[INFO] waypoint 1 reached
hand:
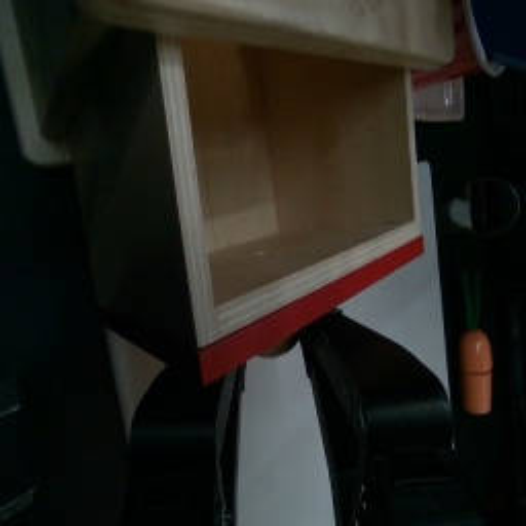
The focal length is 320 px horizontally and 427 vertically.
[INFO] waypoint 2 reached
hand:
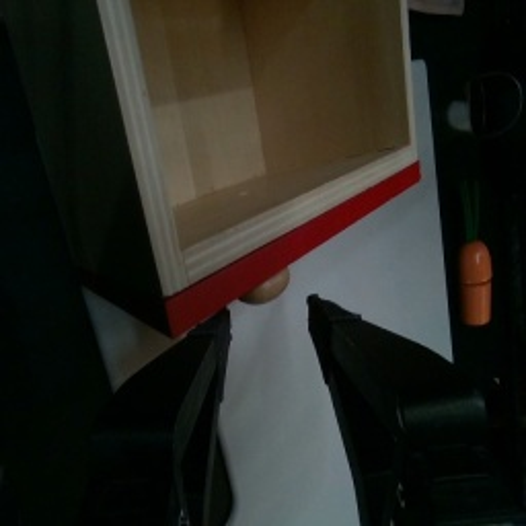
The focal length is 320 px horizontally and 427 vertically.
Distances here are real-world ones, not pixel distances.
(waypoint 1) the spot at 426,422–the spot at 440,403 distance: 5 millimeters.
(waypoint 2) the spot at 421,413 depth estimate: 71 millimeters.
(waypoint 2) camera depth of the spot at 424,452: 71 millimeters.
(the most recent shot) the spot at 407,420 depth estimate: 71 millimeters.
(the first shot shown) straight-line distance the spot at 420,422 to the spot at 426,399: 4 millimeters.
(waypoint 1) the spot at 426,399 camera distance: 72 millimeters.
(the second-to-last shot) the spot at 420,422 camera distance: 71 millimeters.
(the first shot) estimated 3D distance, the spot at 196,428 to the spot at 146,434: 11 millimeters.
